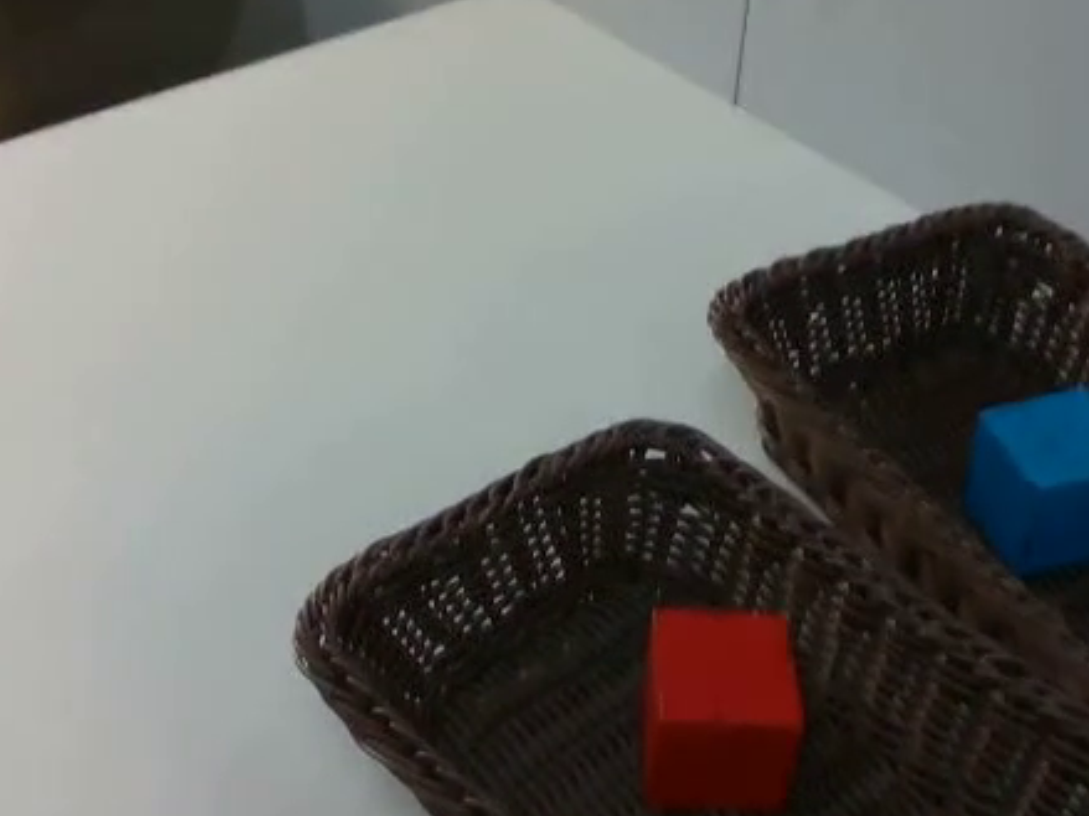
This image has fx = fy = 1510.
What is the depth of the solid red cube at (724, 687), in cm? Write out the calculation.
Actual size ≈ 6.8 cm
Edge pixels: (720, 807), (728, 614)
Size in the image = √((728 - 720)² + (807 - 614)²) = 193 px
Depth = focal length · actual size / size in the image = 1510 · 6.8 / 193 = 53.2 cm
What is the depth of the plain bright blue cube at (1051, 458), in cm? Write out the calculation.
Actual size ≈ 6.9 cm
Edge pixels: (1037, 397), (1075, 564)
Size in the image = √((1075 - 1037)² + (564 - 397)²) = 171 px
Depth = focal length · actual size / size in the image = 1510 · 6.9 / 171 = 60.9 cm
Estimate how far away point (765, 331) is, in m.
0.67
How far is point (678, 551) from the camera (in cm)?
61.2
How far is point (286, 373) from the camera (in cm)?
72.6
